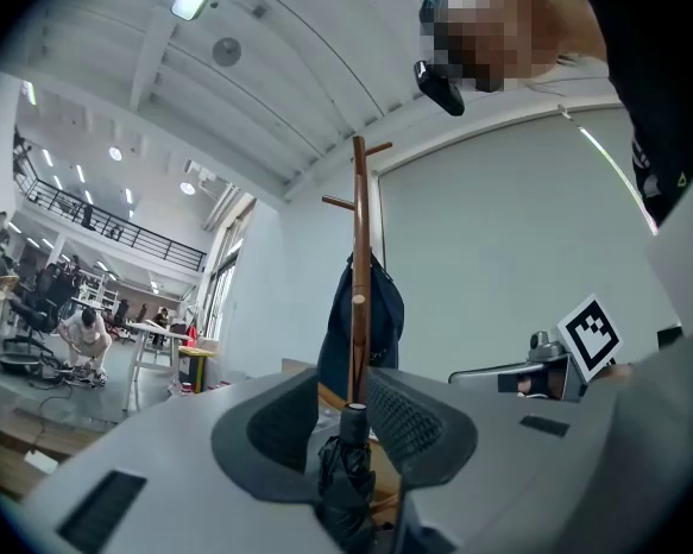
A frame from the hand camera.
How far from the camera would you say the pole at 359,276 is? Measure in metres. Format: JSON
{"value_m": 0.32}
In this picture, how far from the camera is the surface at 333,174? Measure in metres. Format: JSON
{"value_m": 1.84}
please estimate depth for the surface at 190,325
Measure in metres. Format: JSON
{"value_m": 3.98}
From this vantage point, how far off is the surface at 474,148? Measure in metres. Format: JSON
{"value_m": 1.15}
